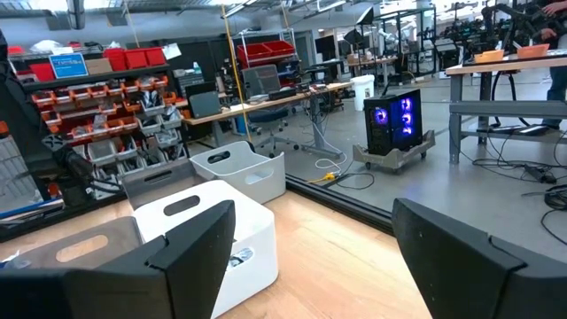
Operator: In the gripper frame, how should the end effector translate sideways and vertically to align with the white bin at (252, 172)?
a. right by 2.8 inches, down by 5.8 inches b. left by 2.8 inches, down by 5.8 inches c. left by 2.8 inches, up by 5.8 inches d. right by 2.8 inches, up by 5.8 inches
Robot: b. left by 2.8 inches, down by 5.8 inches
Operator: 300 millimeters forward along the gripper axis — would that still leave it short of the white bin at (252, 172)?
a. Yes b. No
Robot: a. Yes
